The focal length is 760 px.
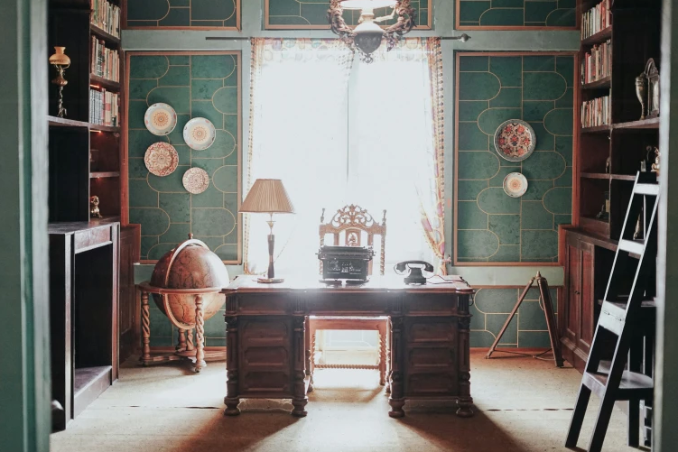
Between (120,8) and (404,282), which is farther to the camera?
(120,8)

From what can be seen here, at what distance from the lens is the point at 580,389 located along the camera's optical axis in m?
4.59

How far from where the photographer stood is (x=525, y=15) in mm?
7084

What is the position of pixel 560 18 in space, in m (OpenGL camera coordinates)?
(2.05, 1.92, -7.08)

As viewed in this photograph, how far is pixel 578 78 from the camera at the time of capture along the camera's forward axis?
707 centimetres

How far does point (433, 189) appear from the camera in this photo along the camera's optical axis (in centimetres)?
703

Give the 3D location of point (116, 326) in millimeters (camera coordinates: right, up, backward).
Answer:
(-1791, -808, -6154)

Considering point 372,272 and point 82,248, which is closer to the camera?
point 82,248

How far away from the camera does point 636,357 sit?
4.79 m

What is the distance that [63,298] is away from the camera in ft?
16.4

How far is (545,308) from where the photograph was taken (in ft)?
22.5

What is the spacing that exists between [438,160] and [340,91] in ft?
3.62

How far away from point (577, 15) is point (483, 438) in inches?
164

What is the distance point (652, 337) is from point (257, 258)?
145 inches

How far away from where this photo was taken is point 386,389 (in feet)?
19.2

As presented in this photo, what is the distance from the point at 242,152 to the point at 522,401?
11.0 feet

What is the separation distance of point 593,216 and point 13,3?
5.91 meters

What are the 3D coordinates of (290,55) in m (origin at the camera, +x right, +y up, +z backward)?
(-0.45, 1.57, -7.04)

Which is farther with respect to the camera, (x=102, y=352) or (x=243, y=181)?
(x=243, y=181)

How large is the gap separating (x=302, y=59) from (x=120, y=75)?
1.70 metres

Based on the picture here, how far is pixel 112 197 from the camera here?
6.99 m
